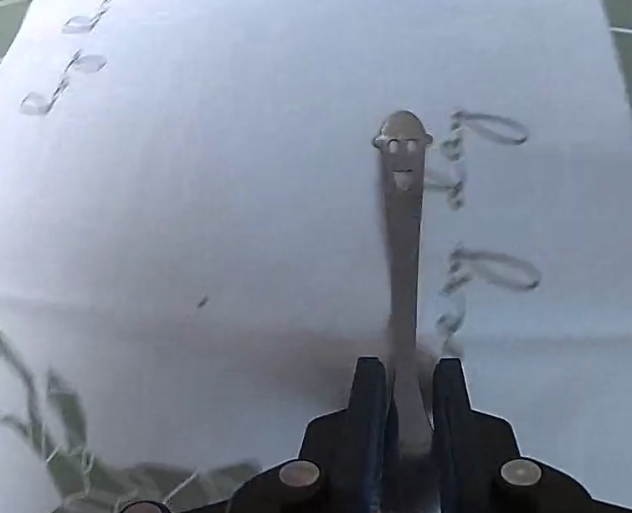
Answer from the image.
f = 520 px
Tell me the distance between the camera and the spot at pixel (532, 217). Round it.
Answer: ~14 cm
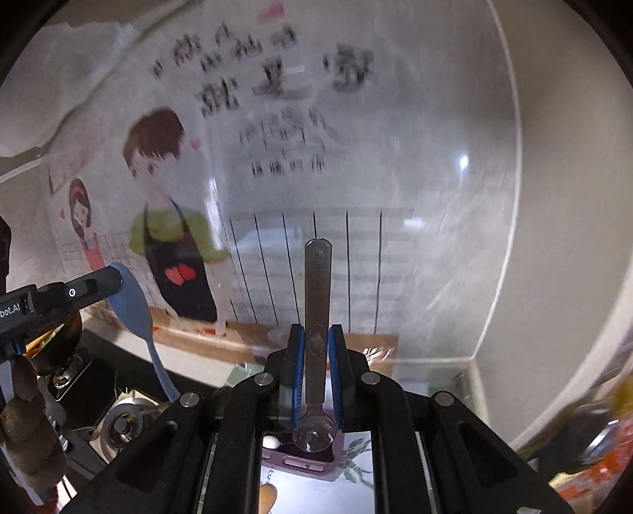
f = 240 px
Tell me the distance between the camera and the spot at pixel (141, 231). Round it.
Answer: ~38 cm
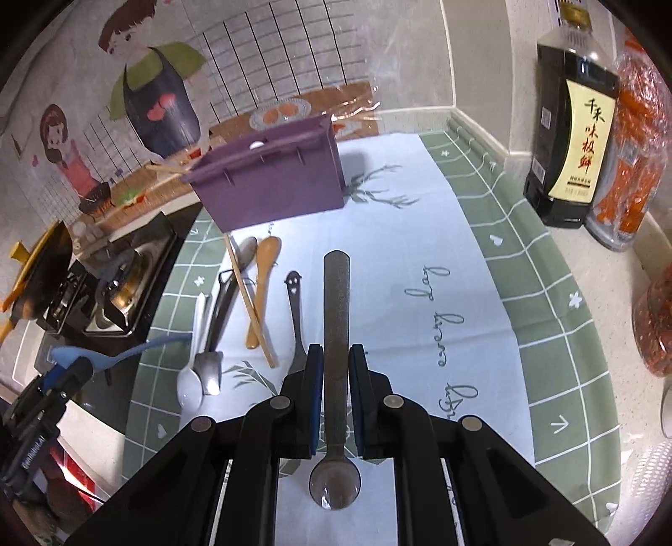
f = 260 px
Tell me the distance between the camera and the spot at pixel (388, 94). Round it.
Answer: ~35 cm
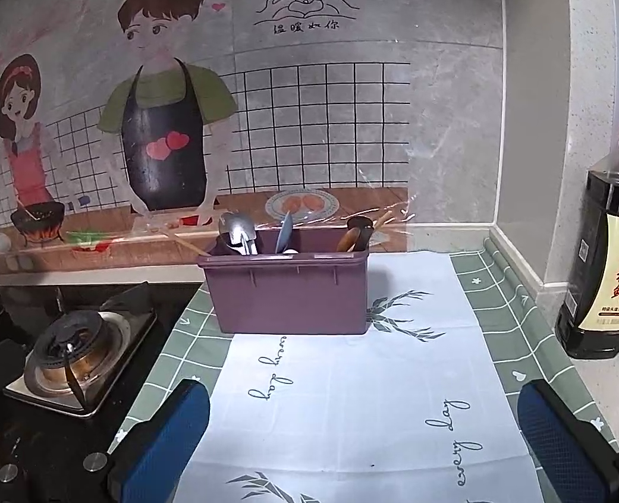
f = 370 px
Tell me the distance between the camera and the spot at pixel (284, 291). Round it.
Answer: ~40 cm
